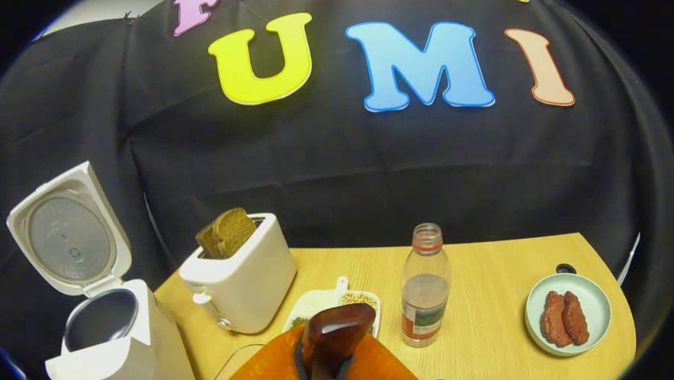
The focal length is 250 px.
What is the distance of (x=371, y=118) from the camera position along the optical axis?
23.04 inches

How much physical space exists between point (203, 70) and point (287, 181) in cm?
48.3

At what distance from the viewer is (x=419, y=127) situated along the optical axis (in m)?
0.567

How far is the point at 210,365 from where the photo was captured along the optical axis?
0.271 metres

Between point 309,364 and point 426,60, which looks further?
point 426,60

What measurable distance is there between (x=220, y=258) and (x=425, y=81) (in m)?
0.620

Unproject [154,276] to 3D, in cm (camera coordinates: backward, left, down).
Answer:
(-68.9, 69.9, 35.1)

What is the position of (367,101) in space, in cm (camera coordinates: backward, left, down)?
(-57.6, -7.7, -25.1)

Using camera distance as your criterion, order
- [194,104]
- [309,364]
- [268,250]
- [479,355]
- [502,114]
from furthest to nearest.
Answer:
[194,104], [502,114], [268,250], [479,355], [309,364]

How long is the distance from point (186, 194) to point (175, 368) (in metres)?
0.638

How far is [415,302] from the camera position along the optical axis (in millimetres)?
252

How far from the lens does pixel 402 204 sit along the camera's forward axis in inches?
25.04

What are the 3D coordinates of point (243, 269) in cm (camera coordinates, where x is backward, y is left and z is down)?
(-32.7, 13.9, 13.2)

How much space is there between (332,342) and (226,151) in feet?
2.281

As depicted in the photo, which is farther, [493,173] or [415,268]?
[493,173]

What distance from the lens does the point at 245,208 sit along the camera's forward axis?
71.2cm

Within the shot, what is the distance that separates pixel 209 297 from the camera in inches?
11.82

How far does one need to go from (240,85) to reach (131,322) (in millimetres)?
672

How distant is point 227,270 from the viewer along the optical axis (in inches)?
12.01

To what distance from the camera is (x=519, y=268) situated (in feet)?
1.264

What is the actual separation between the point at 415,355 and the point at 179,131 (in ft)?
2.862

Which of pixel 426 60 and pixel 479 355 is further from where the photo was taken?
pixel 426 60

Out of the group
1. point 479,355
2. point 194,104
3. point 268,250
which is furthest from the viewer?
point 194,104
